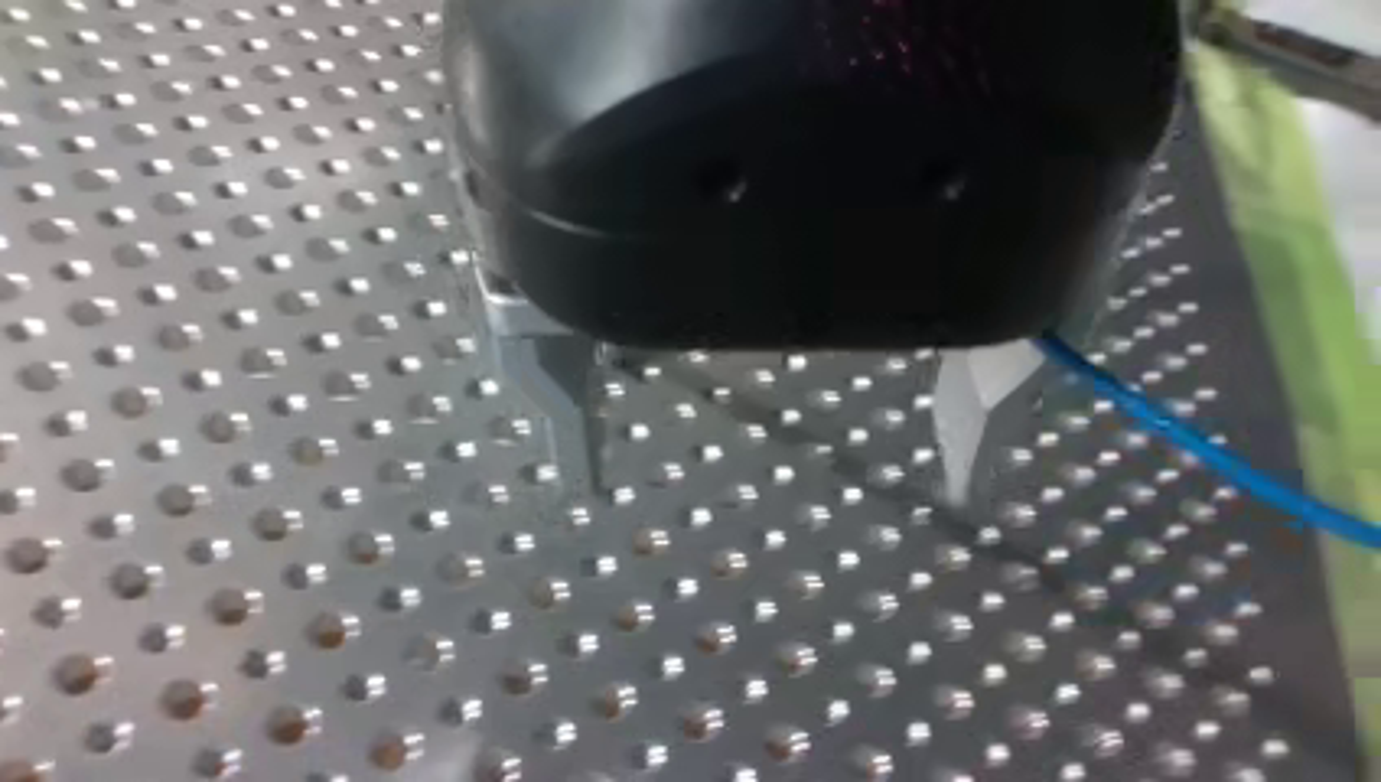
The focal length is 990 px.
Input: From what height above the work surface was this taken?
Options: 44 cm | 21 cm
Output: 21 cm
